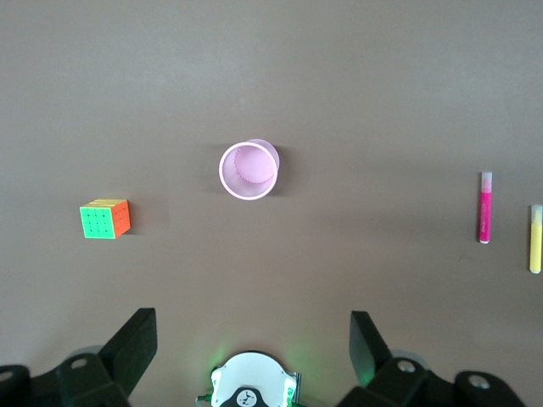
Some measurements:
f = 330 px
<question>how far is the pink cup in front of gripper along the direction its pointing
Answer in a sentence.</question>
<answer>In the gripper's forward direction, the gap from the tips to the pink cup measures 43.7 cm.</answer>
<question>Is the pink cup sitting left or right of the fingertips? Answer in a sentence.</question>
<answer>With respect to the fingers, the pink cup is located on the left.</answer>
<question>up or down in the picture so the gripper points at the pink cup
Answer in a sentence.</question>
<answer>For the jaws to point directly at the pink cup, the camera frame direction is up.</answer>
